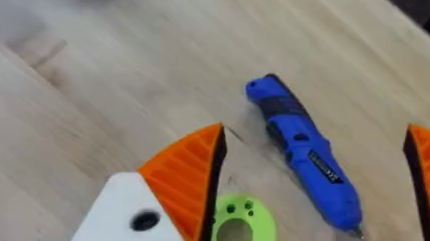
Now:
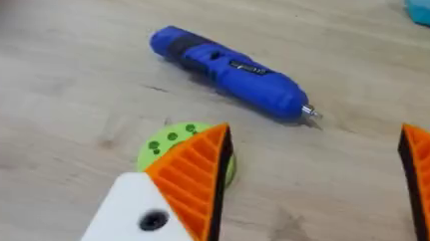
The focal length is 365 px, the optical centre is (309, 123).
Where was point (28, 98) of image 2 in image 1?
out of view
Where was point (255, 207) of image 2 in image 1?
out of view
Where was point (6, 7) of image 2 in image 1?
out of view
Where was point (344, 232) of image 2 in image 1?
out of view
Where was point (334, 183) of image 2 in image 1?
out of view
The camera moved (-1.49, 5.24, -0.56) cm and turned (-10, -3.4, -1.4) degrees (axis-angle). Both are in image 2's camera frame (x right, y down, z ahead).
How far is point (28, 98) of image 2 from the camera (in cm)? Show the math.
Match in image 1: out of view, so can't triangulate
Depth ~ 30.5 cm
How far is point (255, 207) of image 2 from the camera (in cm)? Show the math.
Match in image 1: out of view, so can't triangulate
Depth ~ 26.5 cm
